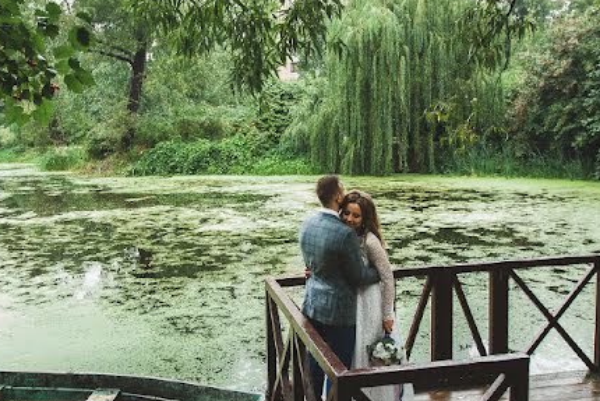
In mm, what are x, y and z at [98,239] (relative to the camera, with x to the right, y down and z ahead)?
(-2916, 563, 9081)

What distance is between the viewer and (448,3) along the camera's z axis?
15085 millimetres

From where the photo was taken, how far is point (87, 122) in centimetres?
2290

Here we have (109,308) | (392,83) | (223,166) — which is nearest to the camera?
(109,308)

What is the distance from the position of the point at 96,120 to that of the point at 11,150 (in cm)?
1026

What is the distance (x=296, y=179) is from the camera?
696 inches

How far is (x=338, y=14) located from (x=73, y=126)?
2240 cm

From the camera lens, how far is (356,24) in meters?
15.3

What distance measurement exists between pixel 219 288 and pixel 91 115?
18.6 m

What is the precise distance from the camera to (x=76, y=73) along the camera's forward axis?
166cm

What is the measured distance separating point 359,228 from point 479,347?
4.36 ft

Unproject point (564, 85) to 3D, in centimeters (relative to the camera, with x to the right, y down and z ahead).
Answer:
(668, -291, 1711)

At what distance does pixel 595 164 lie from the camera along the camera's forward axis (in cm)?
1665

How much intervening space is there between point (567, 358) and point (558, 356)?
6 cm

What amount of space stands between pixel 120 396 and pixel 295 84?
66.2 feet

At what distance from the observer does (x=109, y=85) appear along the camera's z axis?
2334cm

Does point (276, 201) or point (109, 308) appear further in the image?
point (276, 201)

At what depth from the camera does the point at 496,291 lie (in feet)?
13.4

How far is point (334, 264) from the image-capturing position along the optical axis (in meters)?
3.07

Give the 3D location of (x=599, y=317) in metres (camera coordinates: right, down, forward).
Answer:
(1.78, 0.71, 4.02)

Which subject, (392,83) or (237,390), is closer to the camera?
(237,390)

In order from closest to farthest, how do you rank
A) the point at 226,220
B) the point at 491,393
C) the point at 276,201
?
1. the point at 491,393
2. the point at 226,220
3. the point at 276,201

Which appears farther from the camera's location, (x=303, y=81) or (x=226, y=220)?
(x=303, y=81)
